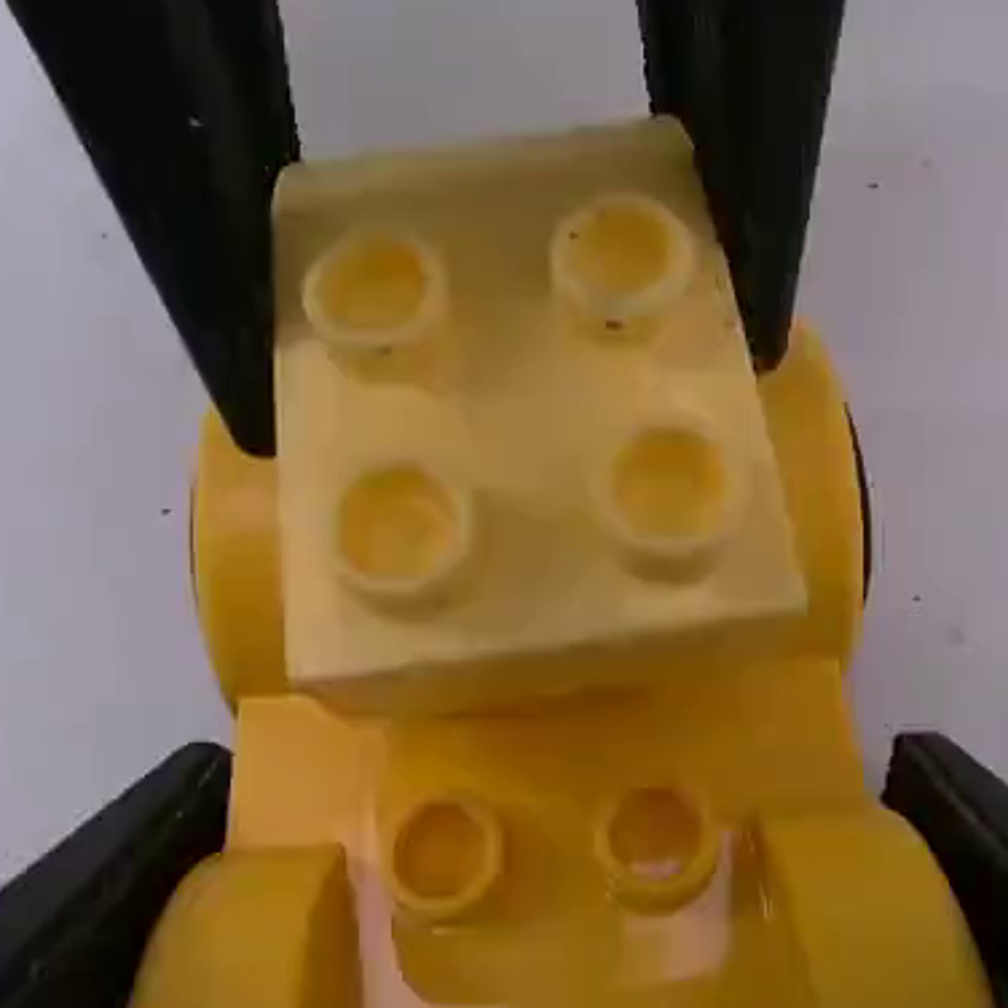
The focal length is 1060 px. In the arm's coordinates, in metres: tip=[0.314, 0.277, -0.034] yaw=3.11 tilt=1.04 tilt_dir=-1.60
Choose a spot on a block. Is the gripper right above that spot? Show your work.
Block: at (529, 489)
Going straight down, the gripper lands at: (574, 800)
Error right in the picture ≈ -0.002 m
Error up in the picture ≈ 0.014 m
Picture right, in the arm's axes = (cos(yaw), sin(yaw)) = (cos(3.11), sin(3.11)) = (-1.000, 0.032)
Picture up, in the arm's axes = (-sin(yaw), cos(yaw)) = (-0.032, -1.000)
Move = error right · picture right + error up · picture up = -0.002 · (-1.000, 0.032) + 0.014 · (-0.032, -1.000) = (0.002, -0.014) m
New position = tip + move = (0.314, 0.277) + (0.002, -0.014) = (0.316, 0.263) m
Length of the move = √(0.002² + (-0.014)²) = 0.014 m
Lined up (within 0.02 m)? 0.014 < 0.02, so yes
